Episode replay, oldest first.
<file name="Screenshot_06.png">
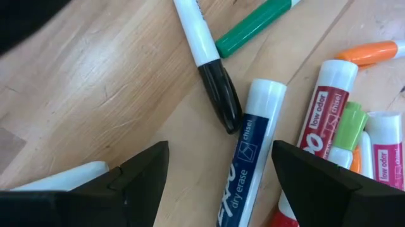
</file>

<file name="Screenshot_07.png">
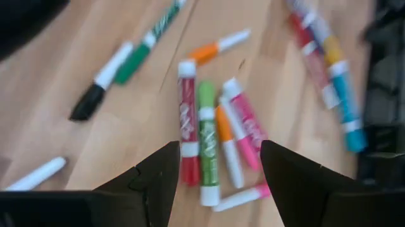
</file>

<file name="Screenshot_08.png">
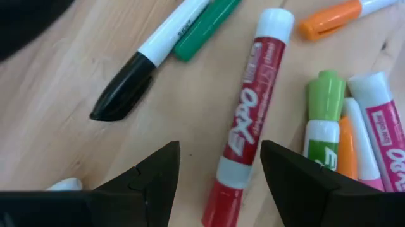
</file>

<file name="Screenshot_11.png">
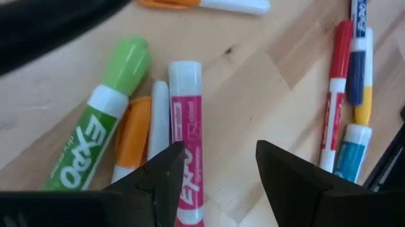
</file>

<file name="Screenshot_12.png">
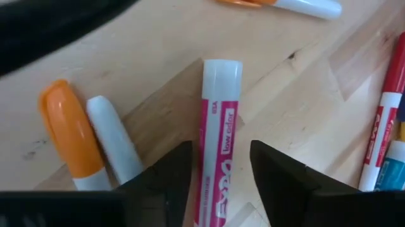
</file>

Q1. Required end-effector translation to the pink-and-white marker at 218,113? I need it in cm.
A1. Move 0.4 centimeters to the left, 2.8 centimeters up and 1.8 centimeters back.

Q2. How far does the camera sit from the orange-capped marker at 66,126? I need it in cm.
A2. It's roughly 7.2 centimeters from the lens.

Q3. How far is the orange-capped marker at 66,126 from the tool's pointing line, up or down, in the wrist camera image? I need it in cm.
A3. Offset is 2.7 centimeters up.

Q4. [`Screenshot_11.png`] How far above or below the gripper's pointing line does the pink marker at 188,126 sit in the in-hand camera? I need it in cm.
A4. 1.2 centimeters up in the wrist view.

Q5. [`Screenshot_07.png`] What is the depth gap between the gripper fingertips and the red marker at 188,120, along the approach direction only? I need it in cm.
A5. I'd say 9.0 centimeters.

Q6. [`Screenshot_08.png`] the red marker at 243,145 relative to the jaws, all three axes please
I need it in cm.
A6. 1.0 centimeters to the right, 0.7 centimeters up and 0.6 centimeters back in the gripper frame.

